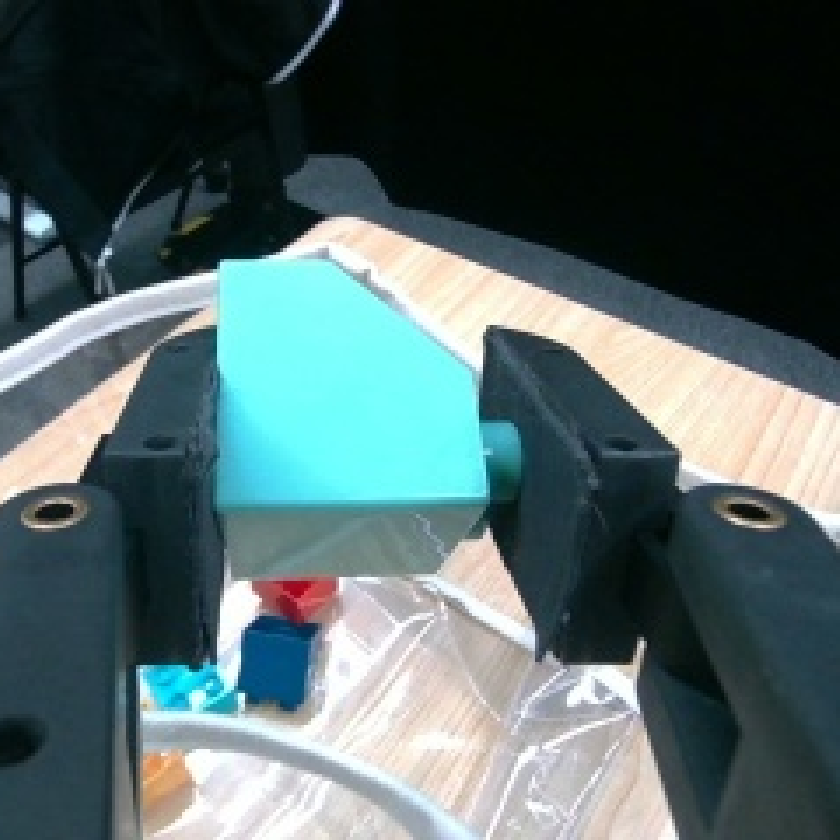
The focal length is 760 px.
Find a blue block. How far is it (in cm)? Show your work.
Position in the image: (278, 649)
Edge pixels: (270, 698), (282, 622)
Apparent size = √((282 - 270)² + (698 - 622)²) = 77 px
Real size ≈ 3.5 cm
Depth = focal length · real size / apparent size = 760 · 3.5 / 77 = 34.5 cm
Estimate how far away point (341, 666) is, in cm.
35.8
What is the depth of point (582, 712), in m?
0.335
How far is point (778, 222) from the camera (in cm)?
101.8
